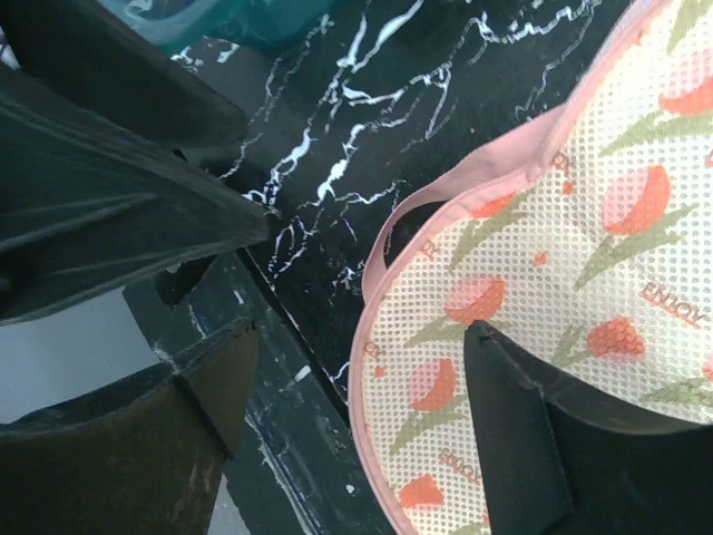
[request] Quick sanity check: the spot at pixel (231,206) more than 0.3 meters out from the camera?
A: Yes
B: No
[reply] B
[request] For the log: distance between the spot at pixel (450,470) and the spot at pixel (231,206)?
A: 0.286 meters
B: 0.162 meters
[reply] B
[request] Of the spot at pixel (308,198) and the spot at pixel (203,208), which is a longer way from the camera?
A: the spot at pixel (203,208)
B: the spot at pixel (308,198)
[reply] B
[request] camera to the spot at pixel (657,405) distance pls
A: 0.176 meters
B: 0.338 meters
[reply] A
